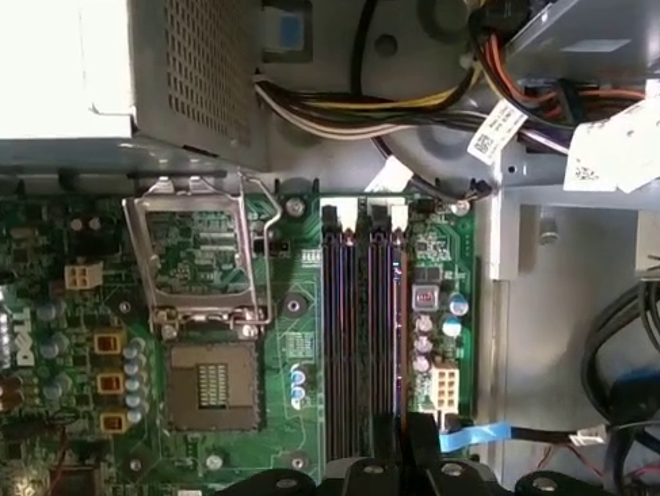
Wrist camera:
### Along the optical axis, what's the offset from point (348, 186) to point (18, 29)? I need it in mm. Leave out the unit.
-152

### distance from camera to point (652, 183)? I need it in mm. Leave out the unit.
117

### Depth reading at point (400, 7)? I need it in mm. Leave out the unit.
235

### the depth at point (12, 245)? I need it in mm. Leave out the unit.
240

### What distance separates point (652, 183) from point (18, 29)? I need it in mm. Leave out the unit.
128

